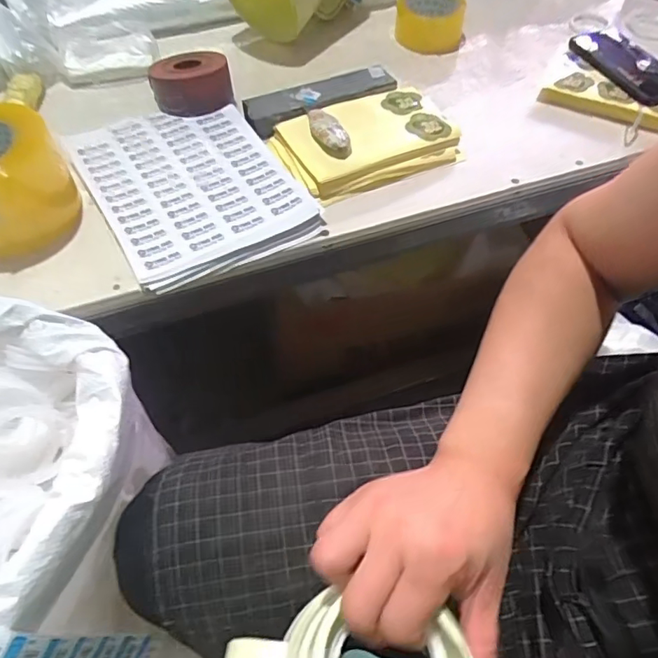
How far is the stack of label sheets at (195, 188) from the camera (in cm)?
60.4
